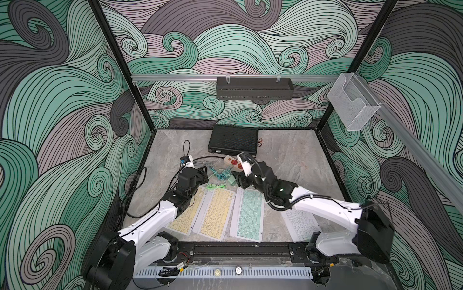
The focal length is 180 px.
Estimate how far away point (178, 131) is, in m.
1.23
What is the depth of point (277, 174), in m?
1.00
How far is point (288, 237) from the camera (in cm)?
79.2
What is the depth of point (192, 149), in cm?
112.0
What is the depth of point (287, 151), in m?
1.11
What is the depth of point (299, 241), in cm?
77.4
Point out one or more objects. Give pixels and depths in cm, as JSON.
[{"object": "black flat box", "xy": [244, 138], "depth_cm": 113.2}]
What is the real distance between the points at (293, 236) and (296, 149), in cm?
52.9
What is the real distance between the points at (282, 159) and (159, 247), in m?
0.79
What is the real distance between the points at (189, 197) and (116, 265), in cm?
28.4
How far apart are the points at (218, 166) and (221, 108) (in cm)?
38.7
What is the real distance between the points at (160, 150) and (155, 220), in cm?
67.0
